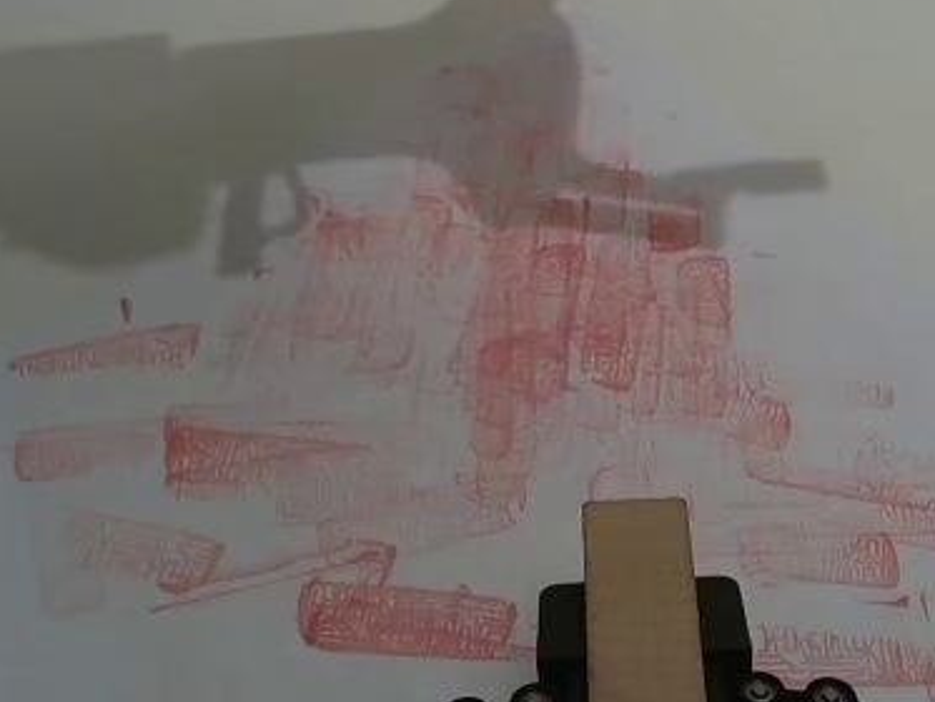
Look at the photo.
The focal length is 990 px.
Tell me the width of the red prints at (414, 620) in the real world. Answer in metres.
About 0.013 m, judging by the image.
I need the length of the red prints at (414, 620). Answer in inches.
Best guess, 1.6 in.
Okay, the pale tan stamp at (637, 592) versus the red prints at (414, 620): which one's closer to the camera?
The pale tan stamp is closer.
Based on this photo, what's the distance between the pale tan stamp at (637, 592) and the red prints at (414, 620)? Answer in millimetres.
55 mm
